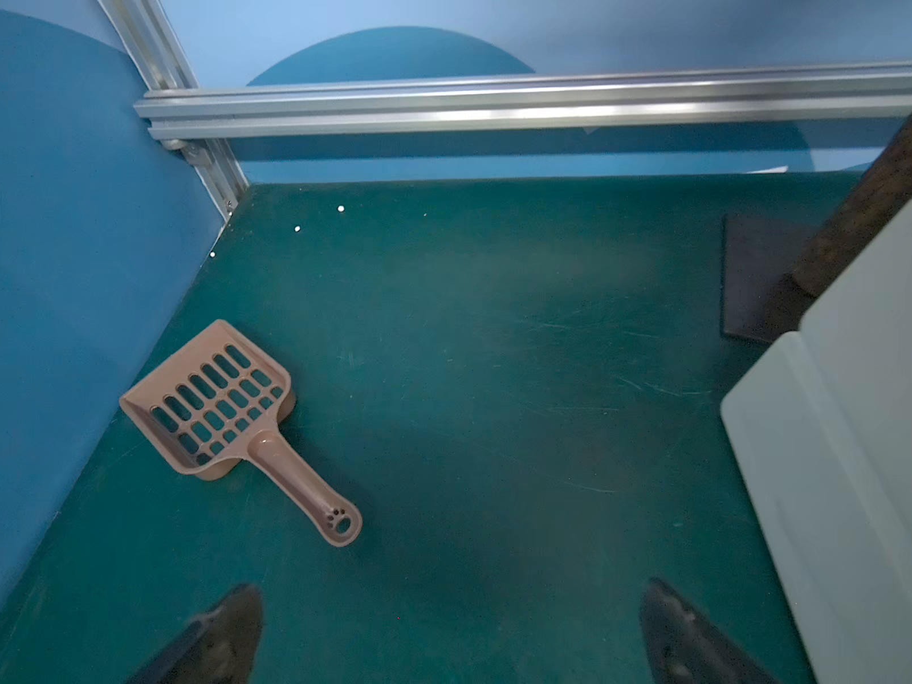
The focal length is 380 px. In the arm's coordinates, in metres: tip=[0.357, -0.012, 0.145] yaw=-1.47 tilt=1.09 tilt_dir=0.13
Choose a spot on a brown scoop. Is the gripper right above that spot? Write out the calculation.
Brown scoop: at (210, 407)
Spot straight below the gripper: (461, 625)
Offset right in the picture ≈ -0.180 m
Offset up in the picture ≈ 0.127 m
Picture right, in the arm's axes = (cos(yaw), sin(yaw)) = (cos(-1.47), sin(-1.47)) = (0.101, -0.995)
Picture up, in the arm's axes = (-sin(yaw), cos(yaw)) = (0.995, 0.101)
Move = offset right × picture right + offset up × picture up = -0.180 × (0.101, -0.995) + 0.127 × (0.995, 0.101) = (0.108, 0.192) m
New position = tip + move = (0.357, -0.012) + (0.108, 0.192) = (0.465, 0.180) m
Length of the move = √(0.108² + 0.192²) = 0.220 m
Lined up (within 0.02 m)? 0.220 ≥ 0.02, so no
